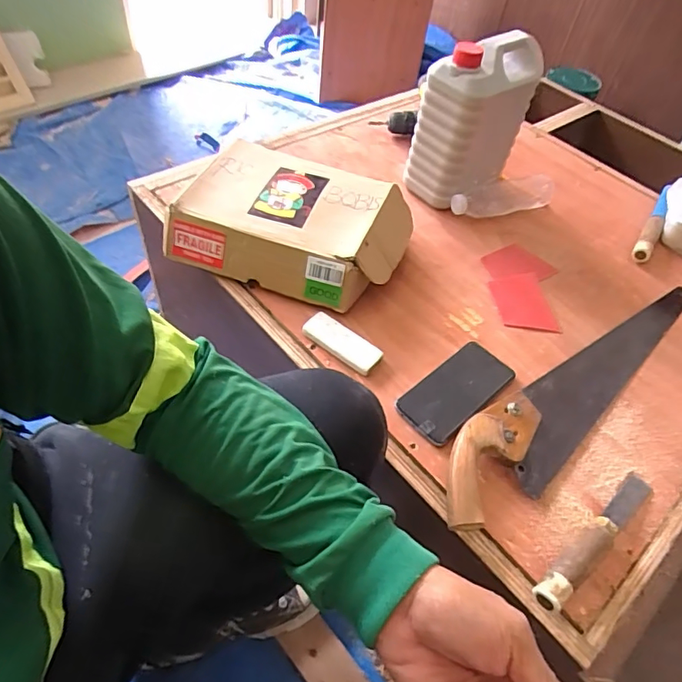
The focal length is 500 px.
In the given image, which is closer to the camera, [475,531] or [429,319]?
[475,531]

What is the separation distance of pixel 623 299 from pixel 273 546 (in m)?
0.643

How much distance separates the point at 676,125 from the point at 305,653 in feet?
5.524

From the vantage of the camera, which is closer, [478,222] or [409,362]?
[409,362]

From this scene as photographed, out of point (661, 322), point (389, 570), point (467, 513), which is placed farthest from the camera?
point (661, 322)

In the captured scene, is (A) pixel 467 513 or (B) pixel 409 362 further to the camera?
(B) pixel 409 362

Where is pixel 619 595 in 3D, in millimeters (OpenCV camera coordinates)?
(269, 246, 482)

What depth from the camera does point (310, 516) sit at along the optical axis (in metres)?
0.360

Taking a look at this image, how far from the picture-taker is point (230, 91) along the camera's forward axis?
1698 mm

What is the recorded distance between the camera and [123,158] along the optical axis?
1.370 meters

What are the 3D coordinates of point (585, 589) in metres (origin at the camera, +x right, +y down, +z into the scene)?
(0.236, 0.240, 0.483)

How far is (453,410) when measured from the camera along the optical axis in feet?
1.881

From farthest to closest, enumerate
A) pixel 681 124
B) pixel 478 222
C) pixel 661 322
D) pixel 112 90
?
pixel 112 90, pixel 681 124, pixel 478 222, pixel 661 322

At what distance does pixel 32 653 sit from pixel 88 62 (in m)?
1.762

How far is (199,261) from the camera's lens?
68.6cm

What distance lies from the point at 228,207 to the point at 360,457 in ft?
1.329

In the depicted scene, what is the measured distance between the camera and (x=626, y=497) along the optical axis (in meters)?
0.545

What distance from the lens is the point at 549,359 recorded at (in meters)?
0.654

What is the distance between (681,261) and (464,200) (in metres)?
0.364

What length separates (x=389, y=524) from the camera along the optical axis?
0.357 m

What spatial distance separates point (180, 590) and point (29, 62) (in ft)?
5.569

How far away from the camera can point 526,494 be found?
0.540 m

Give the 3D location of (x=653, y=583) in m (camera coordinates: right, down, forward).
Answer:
(0.318, 0.246, 0.508)
